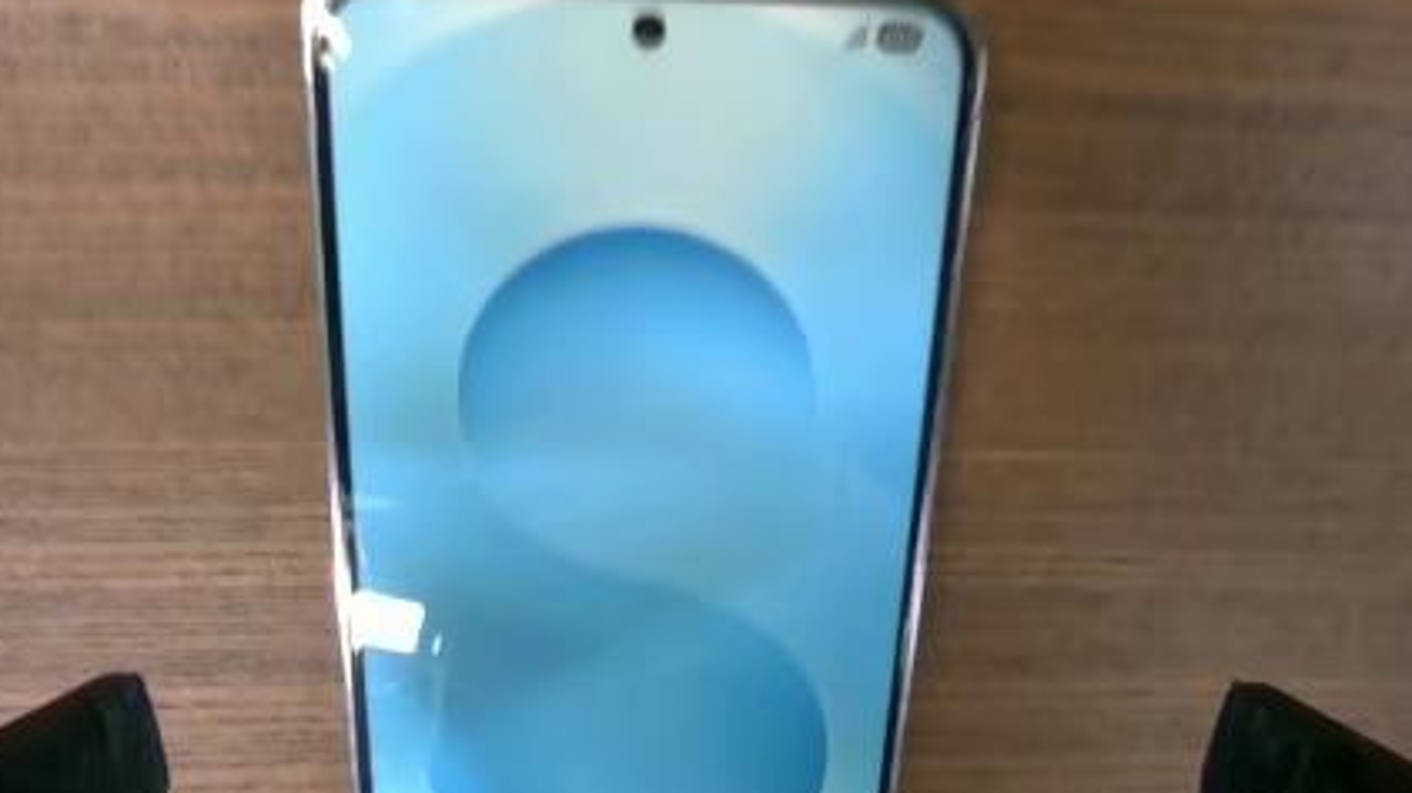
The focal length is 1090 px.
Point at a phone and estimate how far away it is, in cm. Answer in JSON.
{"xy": [644, 165], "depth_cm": 12.5}
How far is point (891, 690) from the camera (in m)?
0.149
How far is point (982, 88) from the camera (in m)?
0.125
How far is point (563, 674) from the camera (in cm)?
14.5
